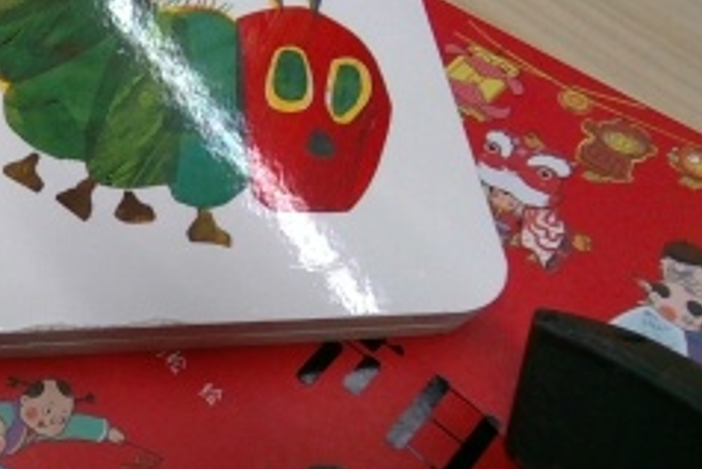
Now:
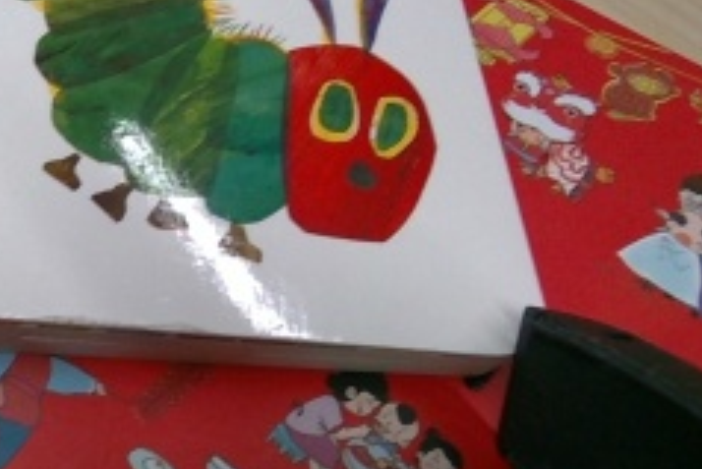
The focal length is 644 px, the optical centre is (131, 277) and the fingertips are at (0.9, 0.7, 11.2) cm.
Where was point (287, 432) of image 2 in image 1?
out of view
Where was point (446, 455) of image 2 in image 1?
out of view
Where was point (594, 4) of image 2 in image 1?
[565, 56]
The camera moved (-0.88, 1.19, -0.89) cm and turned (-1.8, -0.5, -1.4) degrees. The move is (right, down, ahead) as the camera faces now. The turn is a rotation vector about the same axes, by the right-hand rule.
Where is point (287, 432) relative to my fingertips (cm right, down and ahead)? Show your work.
Match in image 1: out of view, so can't triangulate
Depth by eye ≈ 10.5 cm
Right of the camera = (x - centre x) · depth / focal length = (287 - 131) · 10.5 / 644 = 2.5 cm
Down from the camera = (y - centre y) · depth / focal length = (432 - 277) · 10.5 / 644 = 2.5 cm
Offset = (right, down, depth) - fingertips = (2.5, 2.5, 10.5) - (0.9, 0.7, 11.2) = (1.6, 1.8, -0.7) cm
Between the fingers? maybe
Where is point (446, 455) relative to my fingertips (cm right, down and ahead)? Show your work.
Match in image 1: out of view, so can't triangulate
Depth by eye ≈ 10.4 cm
Right of the camera = (x - centre x) · depth / focal length = (446 - 131) · 10.4 / 644 = 5.1 cm
Down from the camera = (y - centre y) · depth / focal length = (455 - 277) · 10.4 / 644 = 2.9 cm
Offset = (right, down, depth) - fingertips = (5.1, 2.9, 10.4) - (0.9, 0.7, 11.2) = (4.2, 2.2, -0.8) cm
Between the fingers? no
